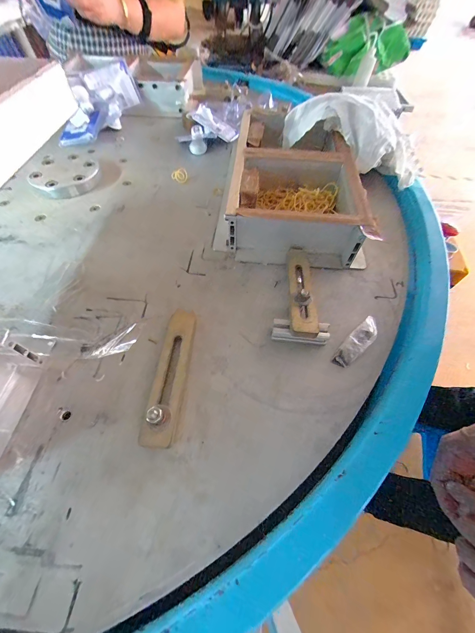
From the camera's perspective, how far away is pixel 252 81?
2.377 ft

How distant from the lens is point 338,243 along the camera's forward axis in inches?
13.67

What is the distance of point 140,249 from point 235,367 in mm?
231

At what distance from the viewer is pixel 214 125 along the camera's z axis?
0.54 meters

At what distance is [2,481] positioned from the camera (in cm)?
22.0

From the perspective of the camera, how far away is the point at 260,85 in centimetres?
72.4

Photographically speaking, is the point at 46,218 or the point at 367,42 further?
the point at 367,42

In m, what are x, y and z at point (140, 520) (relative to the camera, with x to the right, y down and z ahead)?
(-0.079, 0.165, 0.205)

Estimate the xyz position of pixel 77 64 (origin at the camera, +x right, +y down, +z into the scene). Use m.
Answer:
(-0.413, -0.650, 0.651)

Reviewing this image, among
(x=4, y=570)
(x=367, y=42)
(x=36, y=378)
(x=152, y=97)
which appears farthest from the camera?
(x=367, y=42)

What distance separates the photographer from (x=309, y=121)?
452mm

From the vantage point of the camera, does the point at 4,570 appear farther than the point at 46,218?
No

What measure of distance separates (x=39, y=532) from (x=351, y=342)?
0.34 m

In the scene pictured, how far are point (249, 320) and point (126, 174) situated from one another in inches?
15.60

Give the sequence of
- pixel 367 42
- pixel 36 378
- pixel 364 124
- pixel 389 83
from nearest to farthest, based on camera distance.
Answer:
pixel 36 378, pixel 364 124, pixel 367 42, pixel 389 83

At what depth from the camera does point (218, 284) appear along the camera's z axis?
13.55 inches

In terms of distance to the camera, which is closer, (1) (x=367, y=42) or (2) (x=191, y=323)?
(2) (x=191, y=323)

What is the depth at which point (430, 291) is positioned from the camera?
33.4 cm

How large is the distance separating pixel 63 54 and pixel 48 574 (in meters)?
1.19

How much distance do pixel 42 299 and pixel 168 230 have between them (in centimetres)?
19.7

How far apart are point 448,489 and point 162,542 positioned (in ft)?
1.04

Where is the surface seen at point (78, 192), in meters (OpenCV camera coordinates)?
(-0.291, -0.226, 0.462)

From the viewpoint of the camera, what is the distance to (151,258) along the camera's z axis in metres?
0.36
